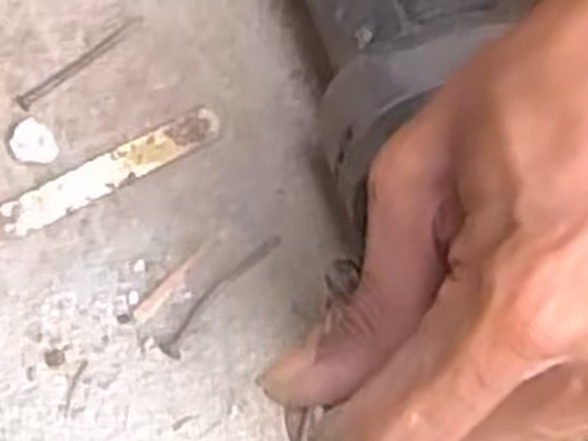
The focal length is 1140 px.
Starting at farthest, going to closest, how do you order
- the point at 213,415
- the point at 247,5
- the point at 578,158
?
the point at 247,5, the point at 213,415, the point at 578,158

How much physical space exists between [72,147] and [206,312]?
70 millimetres

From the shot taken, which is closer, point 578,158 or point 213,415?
point 578,158

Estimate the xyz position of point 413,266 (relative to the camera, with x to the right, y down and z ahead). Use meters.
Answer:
(0.025, 0.010, 0.244)

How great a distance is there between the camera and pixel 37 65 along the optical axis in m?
0.374

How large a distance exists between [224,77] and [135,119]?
0.109ft

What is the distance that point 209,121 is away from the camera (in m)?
0.371

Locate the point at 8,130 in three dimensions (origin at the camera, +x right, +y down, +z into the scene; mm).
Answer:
(-92, -29, 364)

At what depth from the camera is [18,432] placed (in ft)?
1.077

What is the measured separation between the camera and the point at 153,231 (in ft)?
1.173

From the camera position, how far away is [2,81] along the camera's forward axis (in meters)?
0.370

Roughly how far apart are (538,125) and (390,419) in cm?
6.2

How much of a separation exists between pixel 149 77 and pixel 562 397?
205mm

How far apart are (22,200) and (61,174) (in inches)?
0.59

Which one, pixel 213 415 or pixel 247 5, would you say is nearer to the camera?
pixel 213 415

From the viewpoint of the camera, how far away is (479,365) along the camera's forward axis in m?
0.208

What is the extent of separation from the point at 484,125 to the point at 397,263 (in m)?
0.037

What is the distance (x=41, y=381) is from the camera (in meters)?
0.335

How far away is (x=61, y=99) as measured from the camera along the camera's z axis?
0.371 meters

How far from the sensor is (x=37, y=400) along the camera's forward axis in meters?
0.333

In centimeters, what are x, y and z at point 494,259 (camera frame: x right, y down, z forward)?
(3.6, 0.7, 20.7)

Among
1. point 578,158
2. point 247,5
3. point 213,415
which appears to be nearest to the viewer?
point 578,158
